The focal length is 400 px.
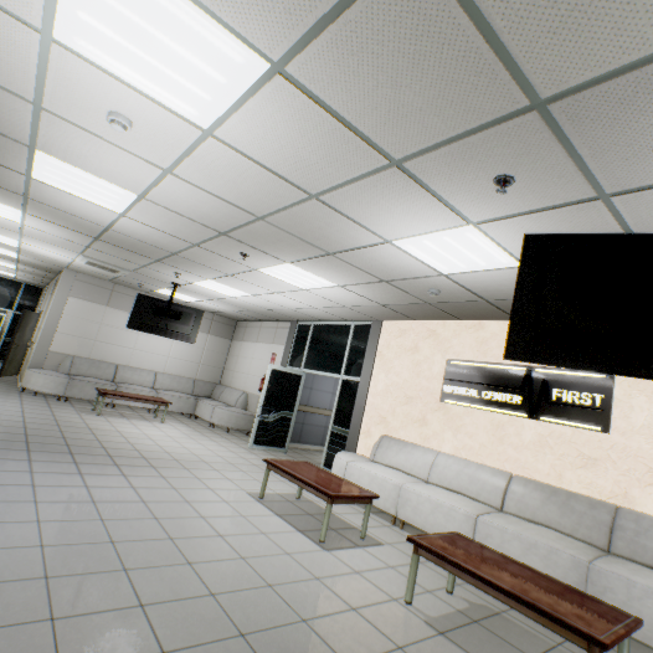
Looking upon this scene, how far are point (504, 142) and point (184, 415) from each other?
12.2 metres

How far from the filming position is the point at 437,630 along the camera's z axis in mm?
3169

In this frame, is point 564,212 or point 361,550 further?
point 361,550

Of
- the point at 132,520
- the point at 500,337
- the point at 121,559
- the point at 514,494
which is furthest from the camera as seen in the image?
the point at 500,337

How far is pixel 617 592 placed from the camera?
353cm

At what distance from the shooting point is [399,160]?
2.75 m

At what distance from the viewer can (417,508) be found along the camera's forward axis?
212 inches

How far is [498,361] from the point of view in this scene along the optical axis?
236 inches

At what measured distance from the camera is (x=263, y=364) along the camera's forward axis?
11.7 m

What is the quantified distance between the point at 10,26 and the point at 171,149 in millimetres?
1145

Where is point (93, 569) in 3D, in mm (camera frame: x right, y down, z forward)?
(-1716, 1798, 3092)

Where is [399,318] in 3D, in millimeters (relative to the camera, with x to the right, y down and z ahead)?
(1427, -163, 7631)

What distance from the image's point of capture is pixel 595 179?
7.96ft

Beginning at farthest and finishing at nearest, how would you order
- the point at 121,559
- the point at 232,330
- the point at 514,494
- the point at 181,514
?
the point at 232,330
the point at 514,494
the point at 181,514
the point at 121,559

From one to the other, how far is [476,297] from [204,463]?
5227 millimetres

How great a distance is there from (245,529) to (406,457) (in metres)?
3.04

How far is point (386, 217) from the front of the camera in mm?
3624

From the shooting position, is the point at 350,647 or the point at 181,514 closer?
the point at 350,647

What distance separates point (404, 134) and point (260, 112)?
3.12 feet

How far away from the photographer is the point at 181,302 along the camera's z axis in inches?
486

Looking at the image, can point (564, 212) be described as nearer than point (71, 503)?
Yes

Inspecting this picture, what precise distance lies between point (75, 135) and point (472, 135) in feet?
10.9

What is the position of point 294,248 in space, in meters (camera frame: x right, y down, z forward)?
(-0.39, -0.99, 5.08)
